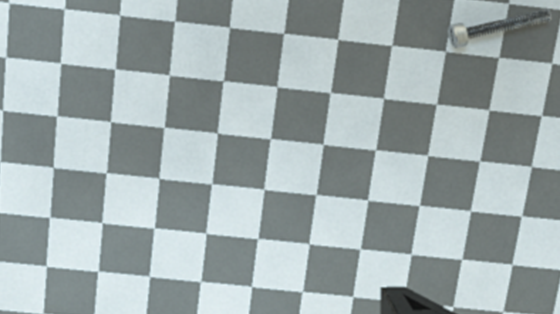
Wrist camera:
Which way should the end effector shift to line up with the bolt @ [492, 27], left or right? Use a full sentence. To line up with the bolt @ [492, 27], the gripper must shift right.
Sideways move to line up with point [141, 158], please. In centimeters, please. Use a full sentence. The left-right offset of point [141, 158] with respect to the end effector is 1.1 centimeters to the left.
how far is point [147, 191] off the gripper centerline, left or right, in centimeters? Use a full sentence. The lateral shift required before the jaws line up with point [147, 191] is 1.0 centimeters to the left.
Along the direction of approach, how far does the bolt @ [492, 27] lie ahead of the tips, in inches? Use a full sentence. To be level with the bolt @ [492, 27], the gripper must still advance 1.2 inches.
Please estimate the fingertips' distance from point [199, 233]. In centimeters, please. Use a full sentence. Measured from the fingertips, point [199, 233] is 3.7 centimeters away.
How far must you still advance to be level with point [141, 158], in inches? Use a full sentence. Moving straight along its axis, the tool tip reaches the level of point [141, 158] after 1.4 inches.
